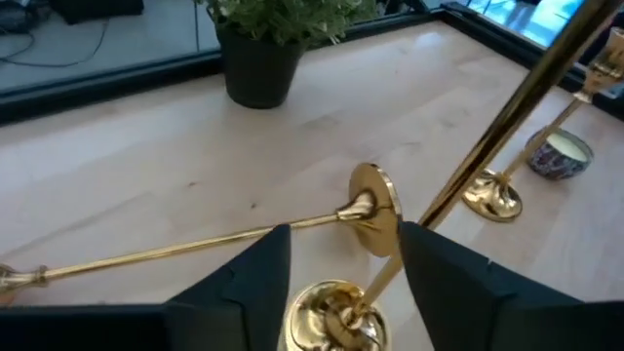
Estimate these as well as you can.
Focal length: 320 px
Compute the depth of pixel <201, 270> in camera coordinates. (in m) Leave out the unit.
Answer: 0.205
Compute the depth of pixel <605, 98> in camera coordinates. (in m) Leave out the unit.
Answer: 0.510
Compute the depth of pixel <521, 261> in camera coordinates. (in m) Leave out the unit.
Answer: 0.266
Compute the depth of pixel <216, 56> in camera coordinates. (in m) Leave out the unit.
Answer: 0.339
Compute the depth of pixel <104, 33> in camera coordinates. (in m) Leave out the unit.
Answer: 1.863
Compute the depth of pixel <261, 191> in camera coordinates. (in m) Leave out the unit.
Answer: 0.258
